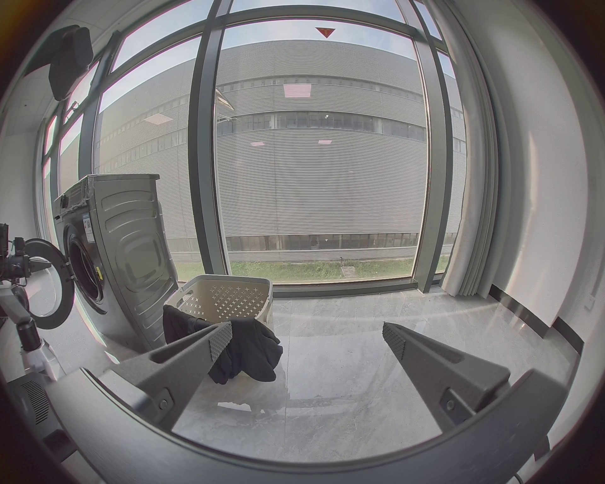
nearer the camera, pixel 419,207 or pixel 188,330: pixel 188,330
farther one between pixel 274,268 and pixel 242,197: pixel 274,268
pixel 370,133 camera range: 0.848m
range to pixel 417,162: 0.906m
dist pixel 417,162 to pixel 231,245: 1.390m
